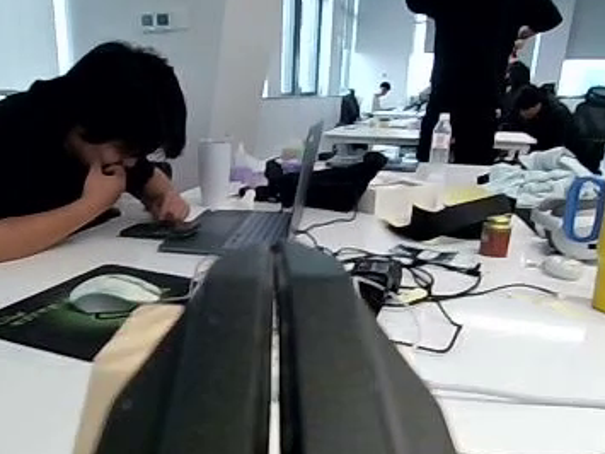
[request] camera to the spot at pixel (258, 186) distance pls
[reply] The spot at pixel (258, 186) sits about 1420 millimetres away.
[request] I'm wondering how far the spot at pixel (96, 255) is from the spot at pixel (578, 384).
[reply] They're about 774 millimetres apart.
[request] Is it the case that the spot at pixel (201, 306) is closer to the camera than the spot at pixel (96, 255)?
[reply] yes
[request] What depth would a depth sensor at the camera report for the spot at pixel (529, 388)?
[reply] That's 555 millimetres.
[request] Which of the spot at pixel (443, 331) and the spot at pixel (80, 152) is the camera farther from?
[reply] The spot at pixel (80, 152).
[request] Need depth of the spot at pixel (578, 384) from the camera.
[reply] About 567 millimetres from the camera.
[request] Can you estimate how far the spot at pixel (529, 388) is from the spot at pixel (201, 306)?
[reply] About 563 millimetres, straight-line.
